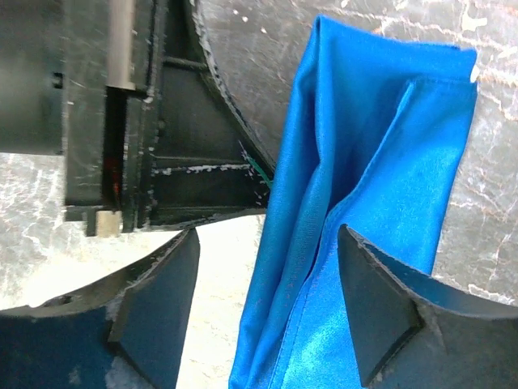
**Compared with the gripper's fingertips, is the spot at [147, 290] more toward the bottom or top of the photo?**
bottom

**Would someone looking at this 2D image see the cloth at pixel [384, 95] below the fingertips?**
no

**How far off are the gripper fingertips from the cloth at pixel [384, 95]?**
~8.8 centimeters

